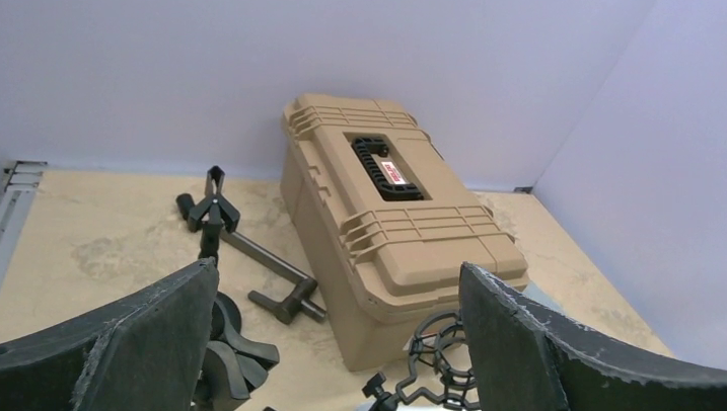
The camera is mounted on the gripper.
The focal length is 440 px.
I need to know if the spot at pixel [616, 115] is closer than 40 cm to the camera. No
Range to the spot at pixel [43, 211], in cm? Around 66.4 cm.
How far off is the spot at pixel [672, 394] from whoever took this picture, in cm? 5.0 cm, roughly.
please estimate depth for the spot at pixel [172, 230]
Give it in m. Somewhere near 0.713 m.
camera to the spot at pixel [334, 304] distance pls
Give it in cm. Maybe 64.0 cm.
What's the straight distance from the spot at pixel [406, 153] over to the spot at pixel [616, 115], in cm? My estimate is 60.9 cm.
